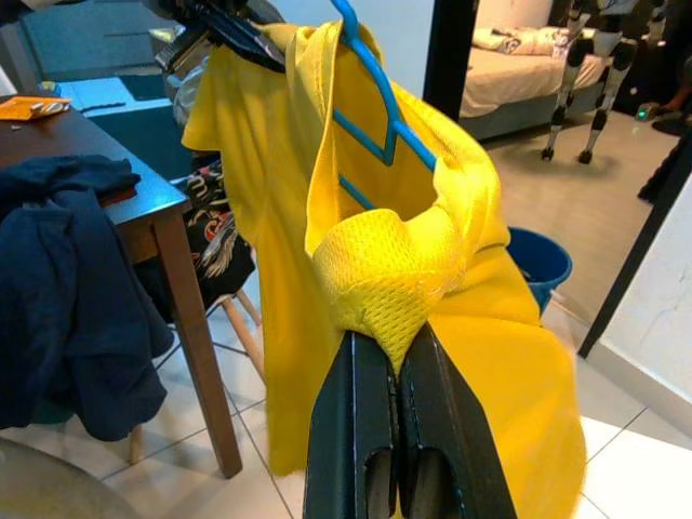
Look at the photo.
1. Is the dark wooden table near <76, 132> at less than 200 centimetres from the camera? True or false?
True
2. What's the camera's distance to pixel <161, 443>? Roughly is fine. Don't use digits.
One hundred three centimetres
3. Tell me which of pixel <186, 471> and pixel <403, 476> sits nearer to the lens.
Pixel <403, 476>
4. How far into the scene is pixel <253, 415>, counting from the camera? Roughly is fine. Don't use digits.
One hundred nine centimetres
5. Work out how much farther pixel <154, 295> lies from the camera than pixel <375, 282> does. Roughly is fine. Don't use digits.
Sixty-four centimetres
